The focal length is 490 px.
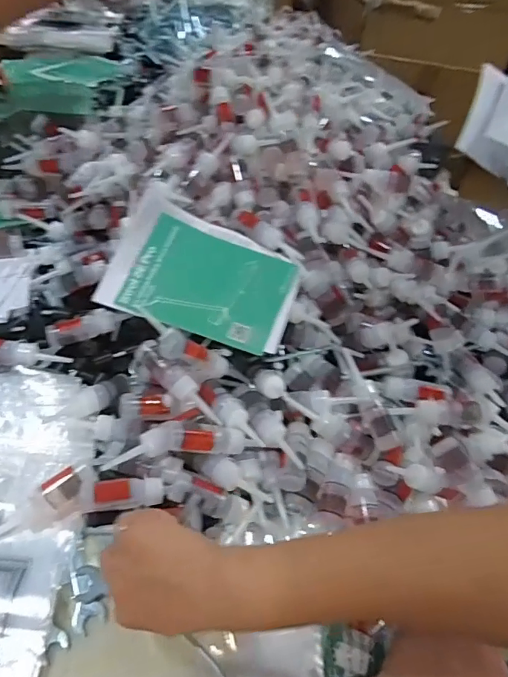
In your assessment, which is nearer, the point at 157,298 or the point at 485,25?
the point at 157,298

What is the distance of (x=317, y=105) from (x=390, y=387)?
39.3cm

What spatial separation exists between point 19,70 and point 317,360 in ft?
3.46

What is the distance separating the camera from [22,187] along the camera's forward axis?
0.67m

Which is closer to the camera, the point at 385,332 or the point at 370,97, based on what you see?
the point at 385,332

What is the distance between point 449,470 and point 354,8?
5.142 feet

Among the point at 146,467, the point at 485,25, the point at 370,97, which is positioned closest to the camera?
the point at 146,467

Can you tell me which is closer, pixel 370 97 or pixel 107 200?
pixel 107 200

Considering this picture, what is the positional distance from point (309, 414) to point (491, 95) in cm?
52.5

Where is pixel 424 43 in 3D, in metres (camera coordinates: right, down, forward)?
(0.524, -0.904, 1.488)

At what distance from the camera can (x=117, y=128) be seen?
2.328ft

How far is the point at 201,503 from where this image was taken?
1.390 feet

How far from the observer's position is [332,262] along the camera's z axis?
60.9 cm

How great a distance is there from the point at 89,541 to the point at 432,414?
352 millimetres

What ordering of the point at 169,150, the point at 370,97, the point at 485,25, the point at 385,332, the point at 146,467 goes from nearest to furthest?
the point at 146,467
the point at 385,332
the point at 169,150
the point at 370,97
the point at 485,25

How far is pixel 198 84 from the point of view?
2.357ft

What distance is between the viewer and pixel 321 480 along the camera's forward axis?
0.47 meters

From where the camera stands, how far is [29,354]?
523mm

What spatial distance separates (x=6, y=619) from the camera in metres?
0.37

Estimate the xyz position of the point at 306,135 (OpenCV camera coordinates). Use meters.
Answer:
(0.070, -0.269, 0.641)

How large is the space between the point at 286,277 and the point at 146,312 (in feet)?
0.52

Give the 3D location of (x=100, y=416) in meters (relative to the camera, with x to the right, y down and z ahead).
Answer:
(-0.148, 0.075, 0.468)

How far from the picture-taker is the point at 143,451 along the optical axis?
1.443 ft
